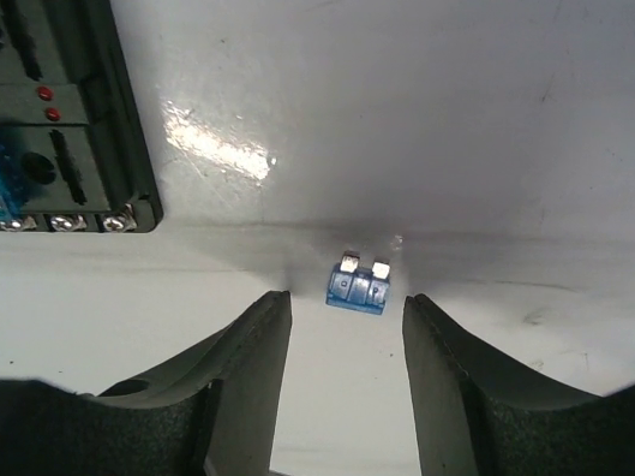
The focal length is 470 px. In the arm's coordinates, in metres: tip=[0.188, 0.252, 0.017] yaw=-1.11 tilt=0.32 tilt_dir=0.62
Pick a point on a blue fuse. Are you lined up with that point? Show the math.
Blue fuse: at (355, 287)
Where the gripper would land: (337, 298)
Error right in the image ≈ 0.006 m
Error up in the image ≈ 0.003 m
Image right, in the arm's axes = (cos(yaw), sin(yaw)) = (cos(-1.11), sin(-1.11)) = (0.445, -0.896)
Image up, in the arm's axes = (-sin(yaw), cos(yaw)) = (0.896, 0.445)
Move = error right × image right + error up × image up = 0.006 × (0.445, -0.896) + 0.003 × (0.896, 0.445) = (0.005, -0.004) m
Target = tip + move = (0.188, 0.252) + (0.005, -0.004) = (0.193, 0.248) m
Length of the move = √(0.005² + (-0.004)²) = 0.006 m
Lined up (within 0.02 m)? 0.006 < 0.02, so yes
